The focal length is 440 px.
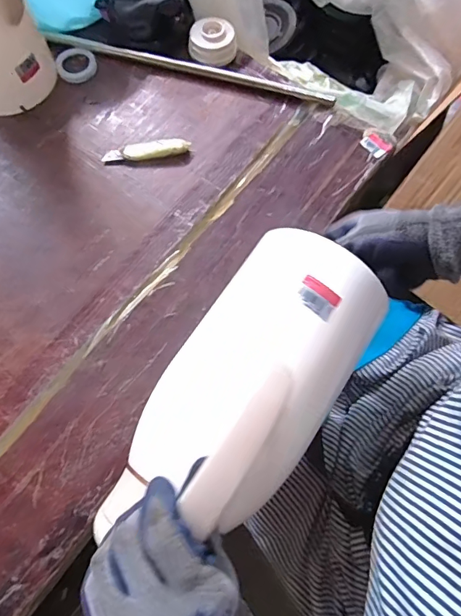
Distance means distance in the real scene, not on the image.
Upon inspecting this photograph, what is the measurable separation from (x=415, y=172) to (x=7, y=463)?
0.574 metres

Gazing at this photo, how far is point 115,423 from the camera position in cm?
46.0

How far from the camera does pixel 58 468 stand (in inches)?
17.49

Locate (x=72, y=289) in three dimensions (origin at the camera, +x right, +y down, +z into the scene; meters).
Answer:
(-0.183, -0.022, 0.508)

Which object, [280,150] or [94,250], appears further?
[280,150]

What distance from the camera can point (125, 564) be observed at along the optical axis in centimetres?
24.2

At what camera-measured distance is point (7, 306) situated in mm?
502

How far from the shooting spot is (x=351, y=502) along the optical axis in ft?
1.422

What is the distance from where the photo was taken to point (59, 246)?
52.6 centimetres

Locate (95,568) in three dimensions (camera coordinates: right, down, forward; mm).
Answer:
(-78, 150, 251)

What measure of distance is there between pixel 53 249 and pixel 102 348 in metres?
0.139

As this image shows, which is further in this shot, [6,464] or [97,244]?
[97,244]

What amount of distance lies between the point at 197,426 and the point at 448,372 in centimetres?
29.7

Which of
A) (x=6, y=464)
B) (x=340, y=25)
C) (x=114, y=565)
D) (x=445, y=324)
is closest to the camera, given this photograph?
(x=114, y=565)

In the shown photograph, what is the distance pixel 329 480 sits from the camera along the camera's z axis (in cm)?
46.6

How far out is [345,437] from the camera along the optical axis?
500mm

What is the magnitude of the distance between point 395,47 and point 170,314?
56.4cm

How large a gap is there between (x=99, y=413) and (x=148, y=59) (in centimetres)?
49.0

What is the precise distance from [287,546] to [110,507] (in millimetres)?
246

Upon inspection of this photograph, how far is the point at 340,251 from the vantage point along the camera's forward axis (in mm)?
359

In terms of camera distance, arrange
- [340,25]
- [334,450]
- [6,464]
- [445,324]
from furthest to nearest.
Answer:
1. [340,25]
2. [445,324]
3. [334,450]
4. [6,464]

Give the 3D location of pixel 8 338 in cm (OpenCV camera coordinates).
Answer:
(-24.8, 3.5, 49.0)

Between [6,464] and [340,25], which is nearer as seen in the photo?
[6,464]
